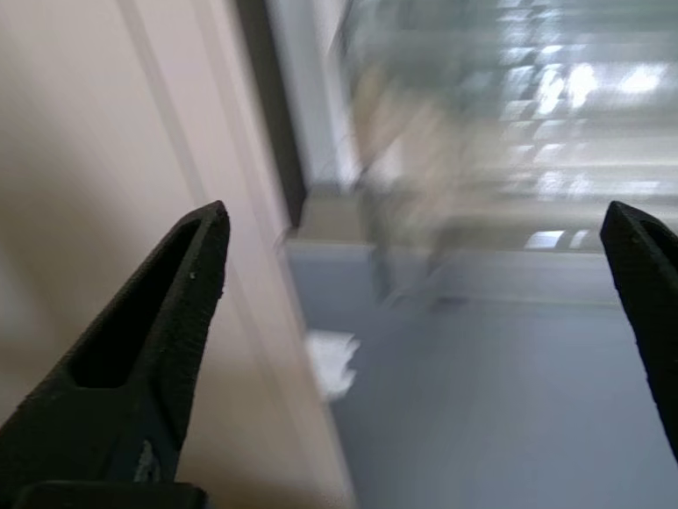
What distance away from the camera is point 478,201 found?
16.21 inches

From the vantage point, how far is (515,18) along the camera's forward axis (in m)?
0.33

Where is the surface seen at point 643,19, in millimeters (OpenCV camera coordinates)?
(180, -139, 319)

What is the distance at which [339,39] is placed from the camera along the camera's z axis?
355 millimetres

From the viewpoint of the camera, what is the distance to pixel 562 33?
1.093ft

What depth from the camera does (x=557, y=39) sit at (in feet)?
1.10

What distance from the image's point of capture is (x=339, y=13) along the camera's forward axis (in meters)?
0.34

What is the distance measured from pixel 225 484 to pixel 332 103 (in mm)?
727

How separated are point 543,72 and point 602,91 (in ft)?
0.13

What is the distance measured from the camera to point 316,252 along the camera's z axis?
400mm

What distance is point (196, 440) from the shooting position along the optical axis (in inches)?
32.20

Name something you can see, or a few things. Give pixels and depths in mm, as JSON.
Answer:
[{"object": "blurred drawer", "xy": [598, 92], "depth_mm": 353}]

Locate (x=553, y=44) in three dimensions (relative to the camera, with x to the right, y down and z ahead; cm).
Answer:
(13.2, -13.0, 33.8)
